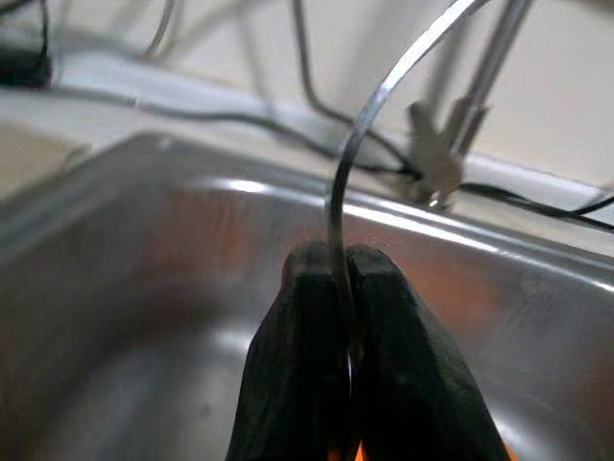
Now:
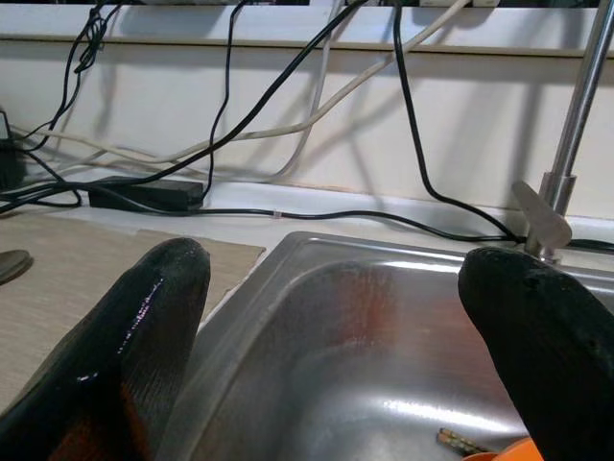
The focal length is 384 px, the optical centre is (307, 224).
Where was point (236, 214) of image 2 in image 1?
[85, 97]
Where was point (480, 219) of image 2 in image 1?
[378, 145]
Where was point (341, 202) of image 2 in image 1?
[222, 100]
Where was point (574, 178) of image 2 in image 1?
[484, 110]
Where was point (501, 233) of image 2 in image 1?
[399, 165]
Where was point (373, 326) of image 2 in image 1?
[227, 256]
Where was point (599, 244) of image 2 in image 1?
[500, 192]
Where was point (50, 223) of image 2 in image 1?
out of view
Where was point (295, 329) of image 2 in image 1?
[104, 259]
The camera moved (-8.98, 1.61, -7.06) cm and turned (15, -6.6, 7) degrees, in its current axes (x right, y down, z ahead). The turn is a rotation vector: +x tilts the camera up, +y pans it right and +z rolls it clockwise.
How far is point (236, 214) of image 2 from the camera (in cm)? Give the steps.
Match in image 1: (85, 97)
Lens distortion: small
Corrected for the turn = (85, 97) rotated by (-15, 6.6, -7) degrees = (141, 228)
Parallax in x = 141 - 236 = -95 px
Pixels from centre = 141 - 307 = -166 px
Depth = (focal length * move right - pixels from centre * move ahead) / parallax = (384 * (-8.98) - (-166) * (-7.06)) / (-95) = (-3448.32 - 1171.96) / (-95) = -4620.28 / (-95) = 48.6 cm
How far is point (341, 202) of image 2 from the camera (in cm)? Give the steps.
Match in image 1: (222, 100)
Lens distortion: small
Corrected for the turn = (222, 100) rotated by (-15, 6.6, -7) degrees = (263, 214)
Parallax in x = 263 - 341 = -78 px
Pixels from centre = 263 - 307 = -44 px
Depth = (focal length * move right - pixels from centre * move ahead) / parallax = (384 * (-8.98) - (-44) * (-7.06)) / (-78) = (-3448.32 - 310.64) / (-78) = -3758.96 / (-78) = 48.2 cm
